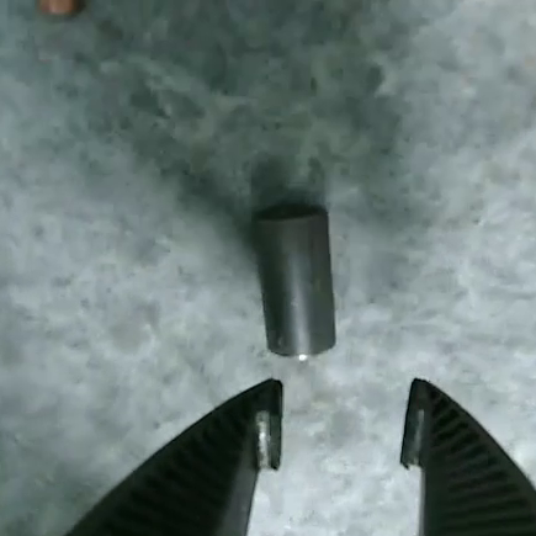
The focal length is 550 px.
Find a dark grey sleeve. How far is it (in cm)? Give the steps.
Pixel: (297, 282)
Opposite edges: (288, 204), (299, 357)
Size in the image = √((299 - 288)² + (357 - 204)²) = 153 px
Physical size ≈ 3.9 cm
Depth = focal length × physical size / size in the image = 550 × 3.9 / 153 = 14.0 cm
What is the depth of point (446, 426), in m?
0.111
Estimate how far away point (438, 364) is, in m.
0.156
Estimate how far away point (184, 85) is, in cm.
13.0
